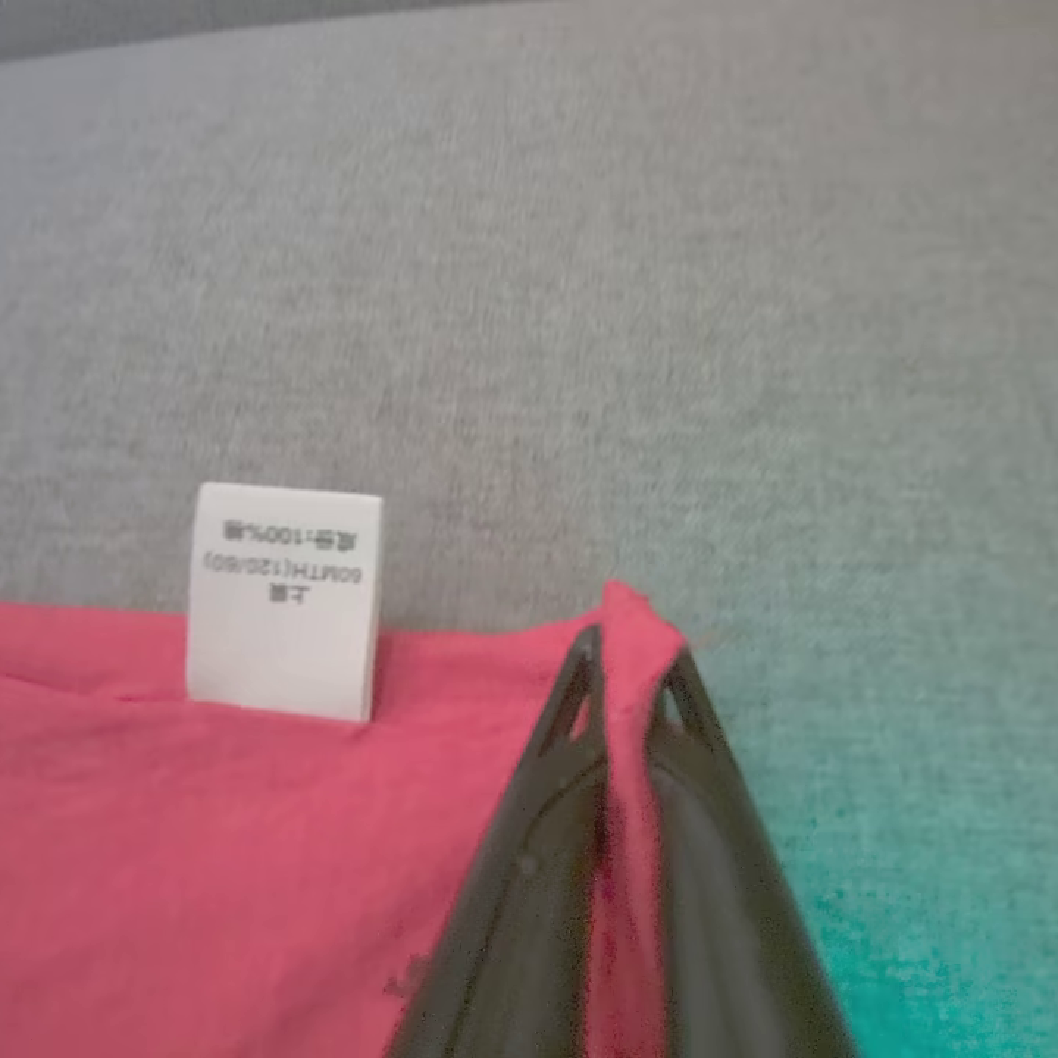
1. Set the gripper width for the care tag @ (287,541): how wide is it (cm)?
2.7 centimeters
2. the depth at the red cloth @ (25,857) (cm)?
10.1 centimeters
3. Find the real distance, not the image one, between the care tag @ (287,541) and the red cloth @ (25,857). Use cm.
5.9 centimeters
